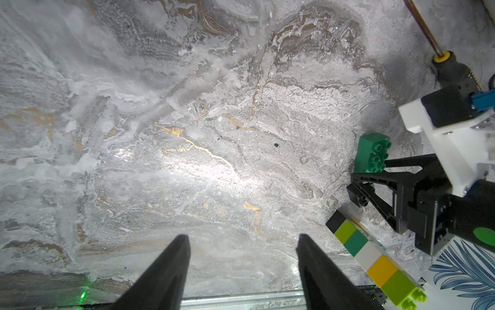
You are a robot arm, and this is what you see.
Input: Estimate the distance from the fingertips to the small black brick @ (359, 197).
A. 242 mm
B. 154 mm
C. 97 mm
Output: A
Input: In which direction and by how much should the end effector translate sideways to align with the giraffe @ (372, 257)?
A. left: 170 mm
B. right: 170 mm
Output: B
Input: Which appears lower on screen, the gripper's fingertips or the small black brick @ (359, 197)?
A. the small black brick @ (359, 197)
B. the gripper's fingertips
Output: B
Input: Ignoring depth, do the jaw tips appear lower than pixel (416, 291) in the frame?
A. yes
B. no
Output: B
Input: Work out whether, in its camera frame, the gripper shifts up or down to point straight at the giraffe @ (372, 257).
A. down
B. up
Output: A
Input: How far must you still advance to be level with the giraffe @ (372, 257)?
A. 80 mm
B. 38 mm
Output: A
